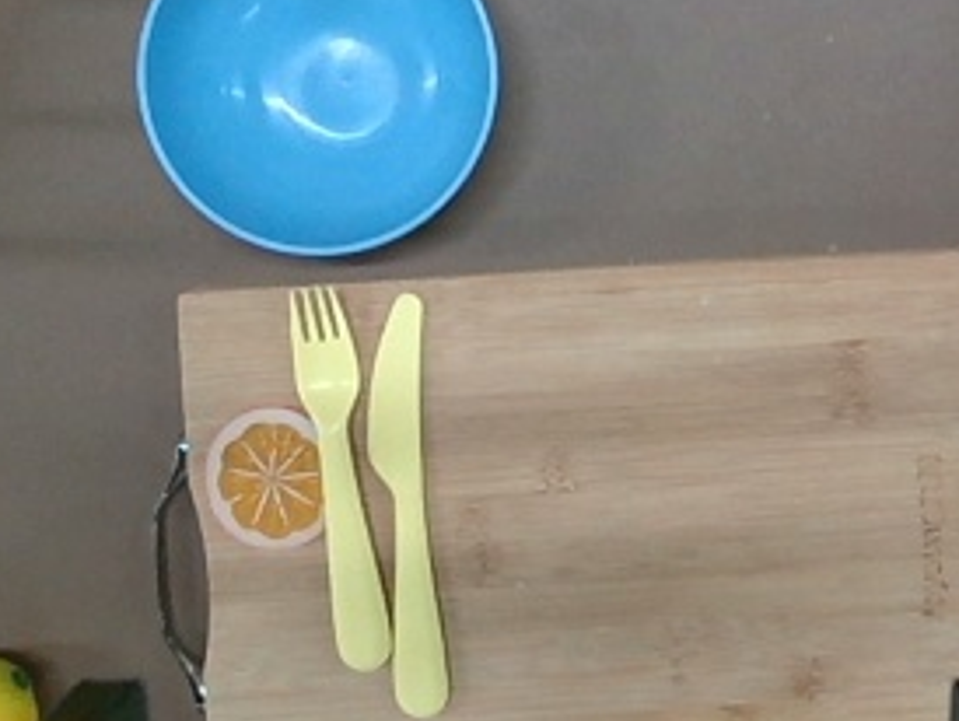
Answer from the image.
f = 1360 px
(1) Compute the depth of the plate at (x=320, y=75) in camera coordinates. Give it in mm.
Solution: Roughly 552 millimeters.
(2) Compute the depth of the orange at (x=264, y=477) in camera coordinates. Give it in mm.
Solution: Roughly 553 millimeters.
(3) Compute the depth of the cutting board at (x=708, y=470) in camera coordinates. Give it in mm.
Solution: Roughly 558 millimeters.
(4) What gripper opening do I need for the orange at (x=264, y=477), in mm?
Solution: Roughly 47 millimeters.
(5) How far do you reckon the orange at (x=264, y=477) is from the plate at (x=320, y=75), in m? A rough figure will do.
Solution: Roughly 0.17 meters.
